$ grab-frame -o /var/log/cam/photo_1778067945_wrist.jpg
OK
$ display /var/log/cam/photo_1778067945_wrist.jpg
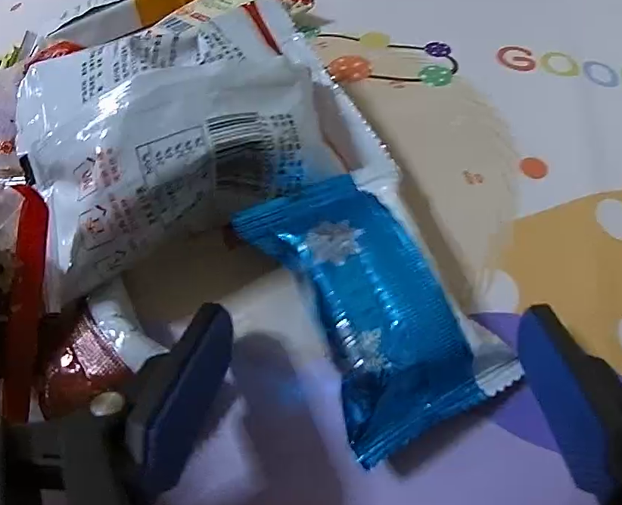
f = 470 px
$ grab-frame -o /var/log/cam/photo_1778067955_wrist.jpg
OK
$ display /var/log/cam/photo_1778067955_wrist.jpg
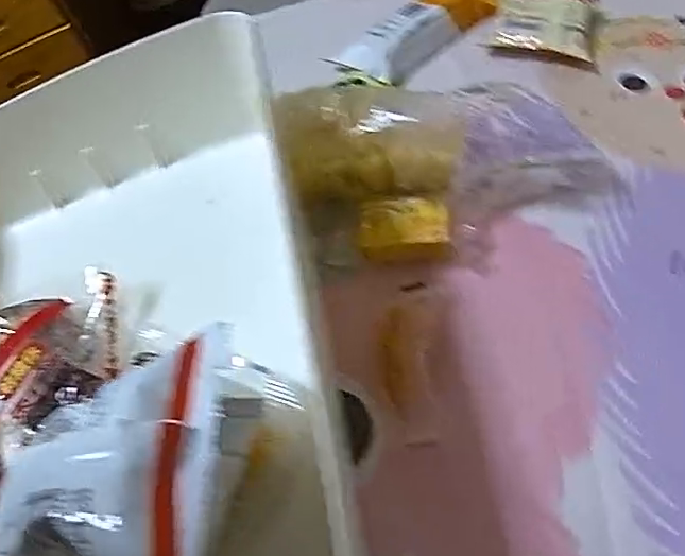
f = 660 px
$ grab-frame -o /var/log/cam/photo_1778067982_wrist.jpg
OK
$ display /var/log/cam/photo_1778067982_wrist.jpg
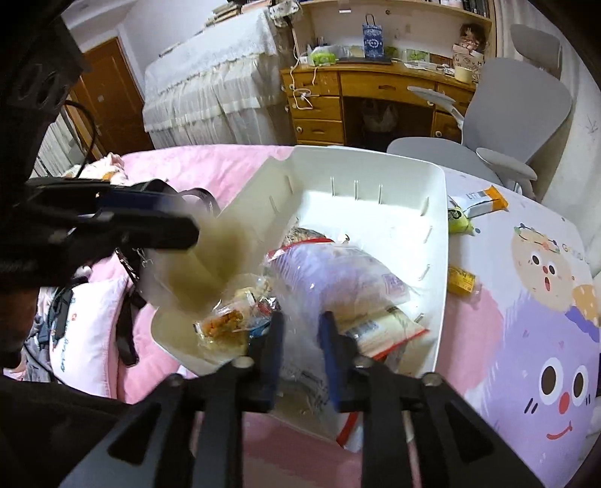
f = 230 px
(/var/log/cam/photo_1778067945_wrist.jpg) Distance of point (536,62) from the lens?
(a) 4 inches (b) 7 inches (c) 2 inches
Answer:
b
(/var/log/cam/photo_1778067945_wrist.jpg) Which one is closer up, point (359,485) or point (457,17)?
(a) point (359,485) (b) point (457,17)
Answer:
a
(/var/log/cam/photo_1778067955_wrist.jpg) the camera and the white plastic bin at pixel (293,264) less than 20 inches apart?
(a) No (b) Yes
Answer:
b
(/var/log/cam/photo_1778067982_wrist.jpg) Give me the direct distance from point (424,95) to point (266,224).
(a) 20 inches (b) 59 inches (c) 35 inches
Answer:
c
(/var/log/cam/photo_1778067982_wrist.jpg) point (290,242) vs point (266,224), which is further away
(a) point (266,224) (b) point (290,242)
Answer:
a
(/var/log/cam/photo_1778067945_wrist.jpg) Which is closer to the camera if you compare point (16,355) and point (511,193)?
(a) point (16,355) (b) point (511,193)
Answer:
a
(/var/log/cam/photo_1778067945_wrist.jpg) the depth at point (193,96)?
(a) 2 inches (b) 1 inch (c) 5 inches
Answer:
c
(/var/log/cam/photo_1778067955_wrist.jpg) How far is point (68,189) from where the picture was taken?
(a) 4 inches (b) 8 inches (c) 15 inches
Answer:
c
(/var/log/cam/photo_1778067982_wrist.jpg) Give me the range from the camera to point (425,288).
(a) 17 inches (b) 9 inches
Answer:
b
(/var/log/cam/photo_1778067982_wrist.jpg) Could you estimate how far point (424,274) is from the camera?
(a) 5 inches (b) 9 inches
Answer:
b
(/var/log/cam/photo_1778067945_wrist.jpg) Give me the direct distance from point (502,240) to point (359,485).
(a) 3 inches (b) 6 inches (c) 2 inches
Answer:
a
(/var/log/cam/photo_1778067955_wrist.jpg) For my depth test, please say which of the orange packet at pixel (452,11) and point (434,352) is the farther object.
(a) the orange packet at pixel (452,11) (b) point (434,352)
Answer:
a
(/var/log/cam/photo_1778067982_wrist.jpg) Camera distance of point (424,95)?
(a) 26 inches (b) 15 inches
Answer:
a
